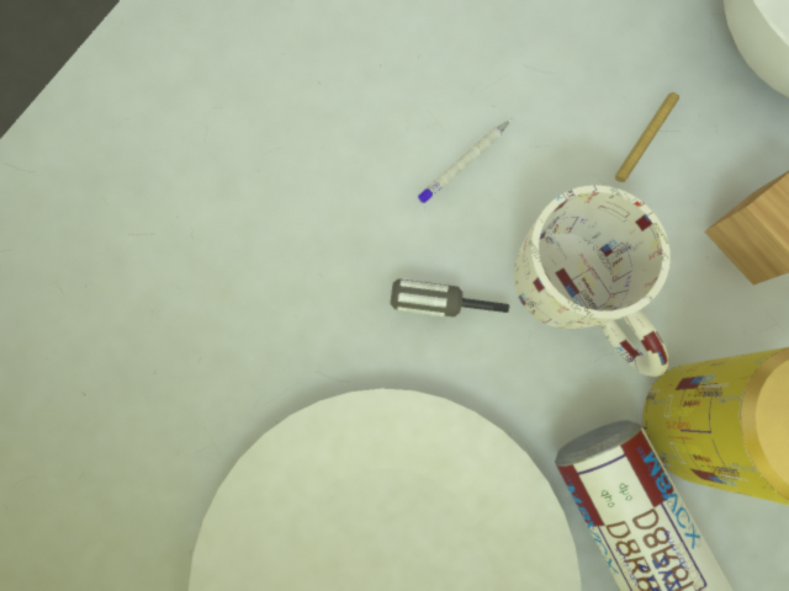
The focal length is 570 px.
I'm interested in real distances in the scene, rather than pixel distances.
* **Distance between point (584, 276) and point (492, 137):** 11.3 cm
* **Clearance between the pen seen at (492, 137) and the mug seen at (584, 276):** 6.5 cm
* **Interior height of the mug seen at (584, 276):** 6.3 cm
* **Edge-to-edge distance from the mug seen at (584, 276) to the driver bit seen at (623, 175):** 4.4 cm
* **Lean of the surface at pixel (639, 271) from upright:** 3 deg
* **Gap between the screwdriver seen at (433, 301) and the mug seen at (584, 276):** 0.9 cm
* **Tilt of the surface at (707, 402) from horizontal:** 90 deg
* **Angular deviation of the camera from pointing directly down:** 12 deg
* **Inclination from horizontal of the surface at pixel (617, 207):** 89 deg
